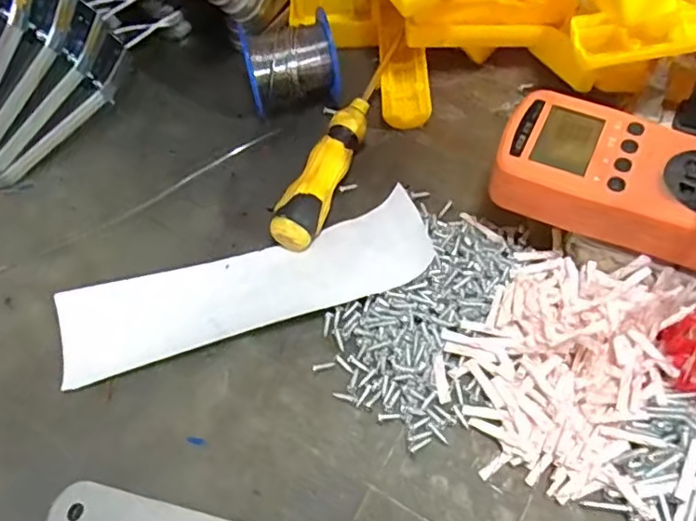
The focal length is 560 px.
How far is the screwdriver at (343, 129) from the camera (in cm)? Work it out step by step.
Opposite edges: (400, 33), (290, 251)
Actual size parallel to the image plane ≈ 16.5 cm
Size in the image = √((400 - 290)² + (251 - 33)²) = 244 px
Depth = focal length × actual size / size in the image = 560 × 16.5 / 244 = 37.9 cm
